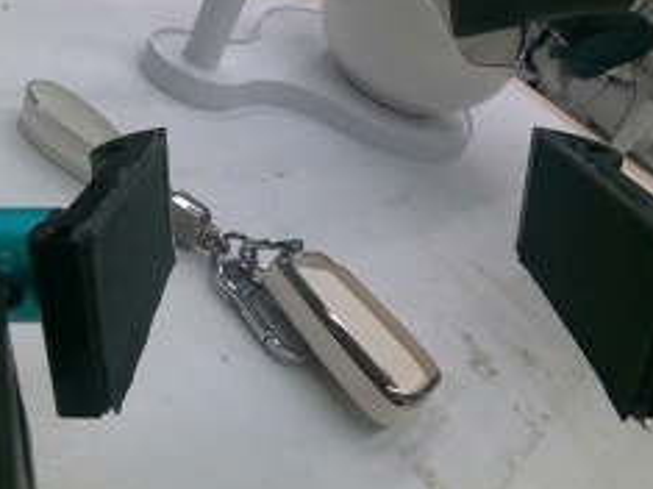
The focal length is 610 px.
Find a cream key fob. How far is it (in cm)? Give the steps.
Pixel: (370, 354)
Edge pixels: (285, 253), (415, 405)
Span in the image = √((415 − 285)² + (405 − 253)²) = 200 px
Real span ≈ 6.5 cm
Distance from the camera = focal length × real span ÷ span in the image = 610 × 6.5 ÷ 200 = 19.8 cm
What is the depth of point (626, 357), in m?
0.078
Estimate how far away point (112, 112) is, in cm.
27.0
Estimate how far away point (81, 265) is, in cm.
7.2
